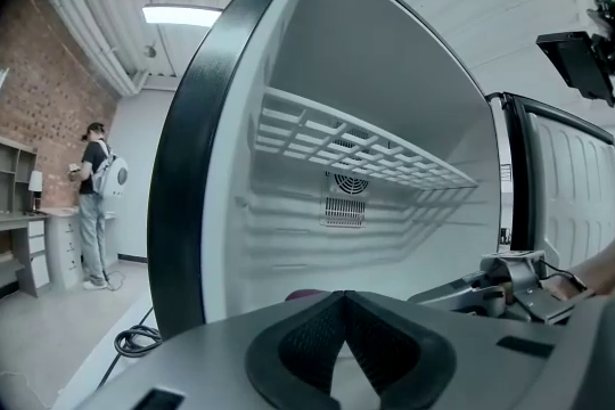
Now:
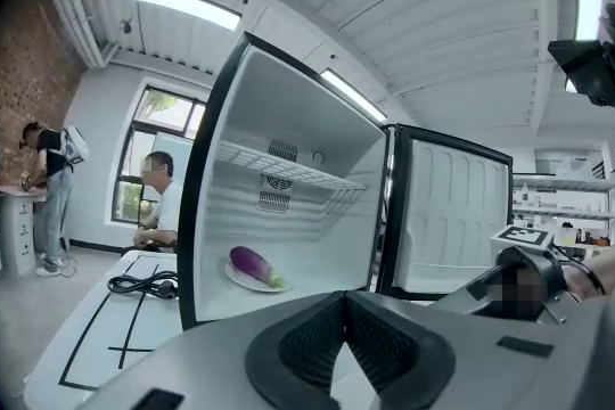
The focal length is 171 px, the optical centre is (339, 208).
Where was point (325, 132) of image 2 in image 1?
[410, 108]
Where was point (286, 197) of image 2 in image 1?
[360, 205]
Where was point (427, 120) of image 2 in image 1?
hidden
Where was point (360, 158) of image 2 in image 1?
[458, 144]
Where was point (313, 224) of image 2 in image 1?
[395, 240]
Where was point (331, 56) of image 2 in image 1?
hidden
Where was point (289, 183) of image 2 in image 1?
[365, 184]
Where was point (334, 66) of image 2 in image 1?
hidden
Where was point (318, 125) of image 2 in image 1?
[403, 96]
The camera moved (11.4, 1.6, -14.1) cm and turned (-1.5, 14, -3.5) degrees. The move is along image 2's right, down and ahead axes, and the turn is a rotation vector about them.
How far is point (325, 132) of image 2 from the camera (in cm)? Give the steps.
In image 1: (410, 108)
Lens distortion: too large to triangulate
Estimated depth ≈ 44.9 cm
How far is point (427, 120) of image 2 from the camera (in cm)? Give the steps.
In image 1: hidden, so can't triangulate
Estimated depth ≈ 271.1 cm
